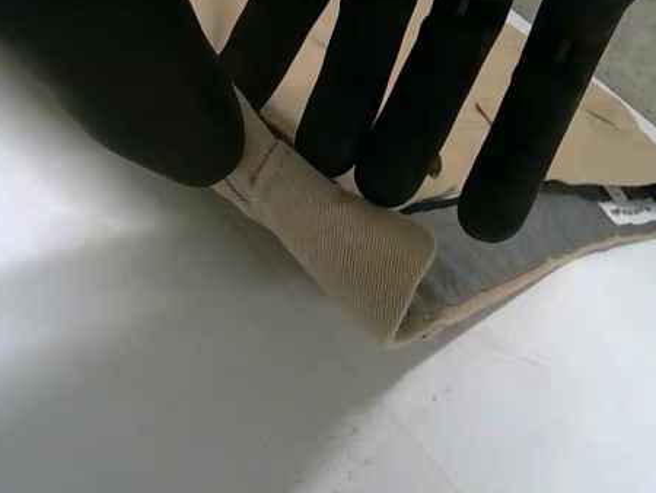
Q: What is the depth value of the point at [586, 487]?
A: Roughly 182 mm.
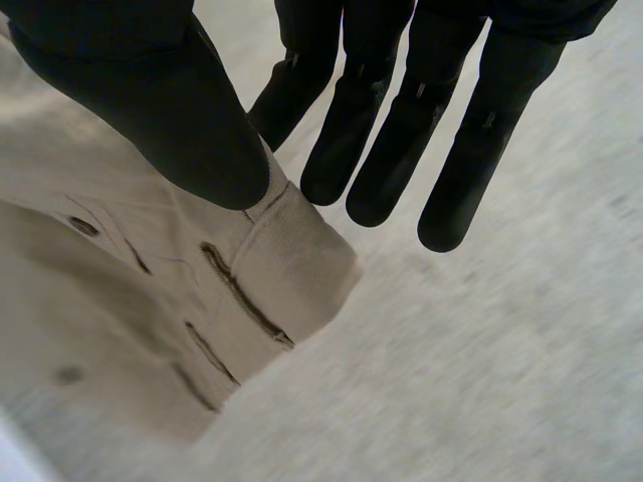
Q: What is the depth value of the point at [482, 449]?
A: Roughly 514 mm.
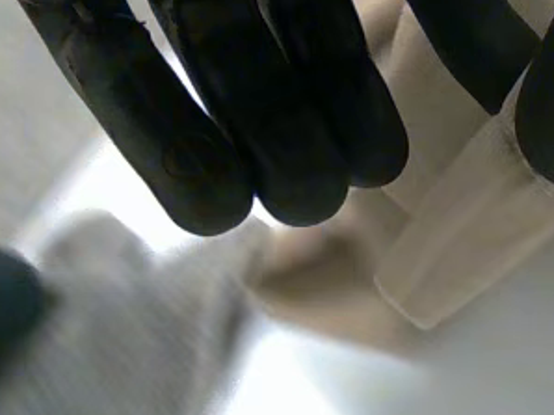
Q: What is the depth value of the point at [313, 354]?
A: Roughly 241 mm.
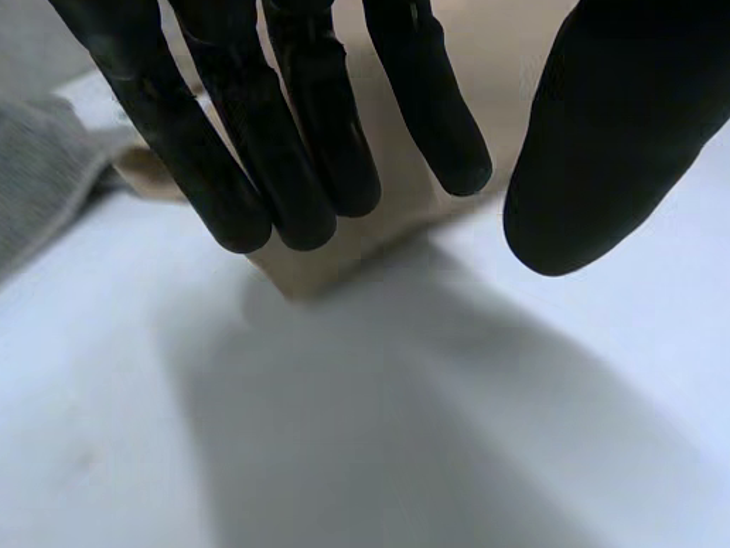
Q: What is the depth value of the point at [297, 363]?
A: Roughly 187 mm.
